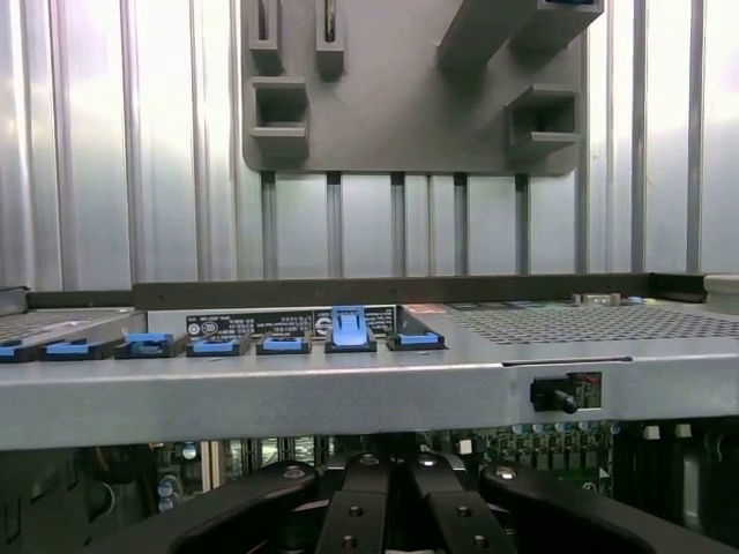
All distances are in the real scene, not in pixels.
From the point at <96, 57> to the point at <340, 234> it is 175 millimeters.
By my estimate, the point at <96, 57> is 262 millimeters from the camera.
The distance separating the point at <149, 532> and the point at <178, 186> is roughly 231 millimeters.
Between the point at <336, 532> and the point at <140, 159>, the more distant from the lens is the point at <140, 159>.
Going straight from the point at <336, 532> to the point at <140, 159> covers 258 millimeters.
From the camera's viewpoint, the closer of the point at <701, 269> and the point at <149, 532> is the point at <149, 532>.
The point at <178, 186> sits 271 millimeters from the camera.
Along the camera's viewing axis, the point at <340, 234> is 282 millimeters out.
